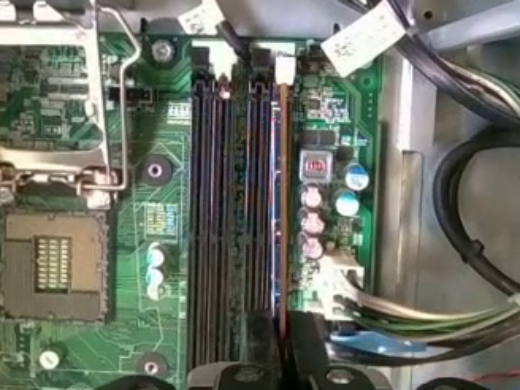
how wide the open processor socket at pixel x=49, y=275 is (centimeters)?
4.0cm

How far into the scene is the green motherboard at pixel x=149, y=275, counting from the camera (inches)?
9.1in

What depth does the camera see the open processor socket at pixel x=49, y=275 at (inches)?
9.2in

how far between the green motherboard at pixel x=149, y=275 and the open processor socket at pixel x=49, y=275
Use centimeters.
3.8cm

